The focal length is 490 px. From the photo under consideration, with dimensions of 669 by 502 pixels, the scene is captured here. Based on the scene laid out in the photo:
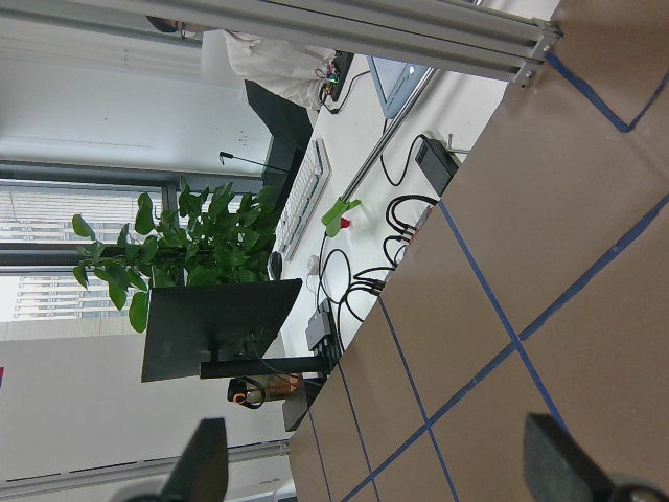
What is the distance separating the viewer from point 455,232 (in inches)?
26.61

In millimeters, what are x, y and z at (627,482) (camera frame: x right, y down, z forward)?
(265, 211, 440)

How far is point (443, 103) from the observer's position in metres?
0.822

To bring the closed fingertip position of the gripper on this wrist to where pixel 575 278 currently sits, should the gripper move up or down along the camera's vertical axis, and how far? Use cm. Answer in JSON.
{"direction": "up", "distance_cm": 2.9}

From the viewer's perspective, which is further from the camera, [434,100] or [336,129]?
[336,129]

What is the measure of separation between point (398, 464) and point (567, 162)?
563 mm

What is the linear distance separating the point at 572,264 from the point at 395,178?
509 millimetres

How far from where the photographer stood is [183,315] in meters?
1.036

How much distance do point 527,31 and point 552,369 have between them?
1.164 ft

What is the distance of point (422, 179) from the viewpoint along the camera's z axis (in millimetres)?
876

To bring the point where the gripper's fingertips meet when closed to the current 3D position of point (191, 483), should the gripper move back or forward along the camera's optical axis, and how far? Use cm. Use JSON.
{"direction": "back", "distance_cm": 4.8}

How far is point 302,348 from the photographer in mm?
1451

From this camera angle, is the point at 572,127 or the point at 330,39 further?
the point at 572,127

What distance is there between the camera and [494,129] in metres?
0.601

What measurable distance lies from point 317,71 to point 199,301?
27.25 inches

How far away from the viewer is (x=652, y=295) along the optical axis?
0.424 meters

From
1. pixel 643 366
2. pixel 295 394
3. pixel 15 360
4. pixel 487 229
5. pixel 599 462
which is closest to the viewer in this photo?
pixel 643 366

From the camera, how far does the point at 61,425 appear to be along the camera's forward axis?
219.1cm

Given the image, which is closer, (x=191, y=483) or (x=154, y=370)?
(x=191, y=483)

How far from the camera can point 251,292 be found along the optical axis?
3.409ft

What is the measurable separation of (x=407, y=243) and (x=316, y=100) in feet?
2.748

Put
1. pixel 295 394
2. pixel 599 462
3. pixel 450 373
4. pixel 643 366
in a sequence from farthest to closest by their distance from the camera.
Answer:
1. pixel 295 394
2. pixel 450 373
3. pixel 599 462
4. pixel 643 366

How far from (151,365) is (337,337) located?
46.7 cm

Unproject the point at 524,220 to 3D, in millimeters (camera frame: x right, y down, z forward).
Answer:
(216, -36, 560)

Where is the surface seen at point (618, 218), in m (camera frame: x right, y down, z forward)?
(0.263, -0.031, 0.454)

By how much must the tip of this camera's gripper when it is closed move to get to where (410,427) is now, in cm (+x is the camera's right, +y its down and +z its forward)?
(10.7, 22.7, 62.4)

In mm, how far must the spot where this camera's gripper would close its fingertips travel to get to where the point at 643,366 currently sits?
378
